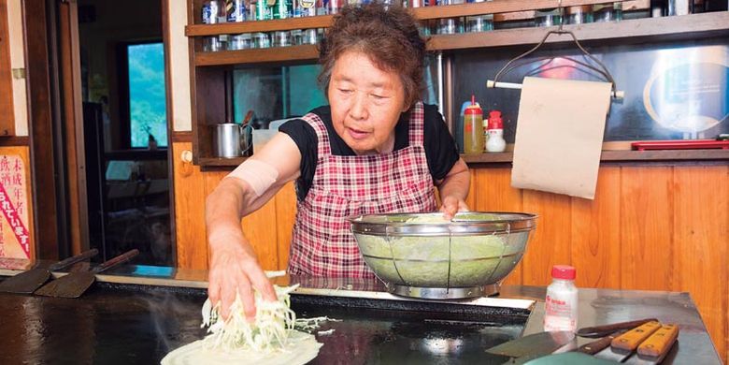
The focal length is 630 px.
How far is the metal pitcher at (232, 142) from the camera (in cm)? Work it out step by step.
Edges: (215, 140), (250, 140)
True size parallel to the image plane ≈ 17.8 cm
Apparent size = 250 - 215 = 35 px
Depth = focal length * true size / apparent size = 630 * 17.8 / 35 = 320.4 cm
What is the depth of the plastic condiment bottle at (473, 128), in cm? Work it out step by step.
Edges: (474, 95), (473, 154)
True size parallel to the image plane ≈ 26.3 cm
Apparent size = sqrt((474 - 473)^2 + (154 - 95)^2) = 59 px
Depth = focal length * true size / apparent size = 630 * 26.3 / 59 = 280.8 cm
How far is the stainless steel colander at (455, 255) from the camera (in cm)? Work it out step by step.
Edges: (351, 231), (535, 227)
True size parallel to the image plane ≈ 38.2 cm
Apparent size = sqrt((535 - 351)^2 + (231 - 227)^2) = 184 px
Depth = focal length * true size / apparent size = 630 * 38.2 / 184 = 130.8 cm
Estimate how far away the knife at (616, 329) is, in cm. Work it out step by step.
Edges: (576, 333), (657, 321)
True size parallel to the image plane ≈ 15.0 cm
Apparent size = sqrt((657 - 576)^2 + (333 - 321)^2) = 82 px
Depth = focal length * true size / apparent size = 630 * 15.0 / 82 = 115.2 cm
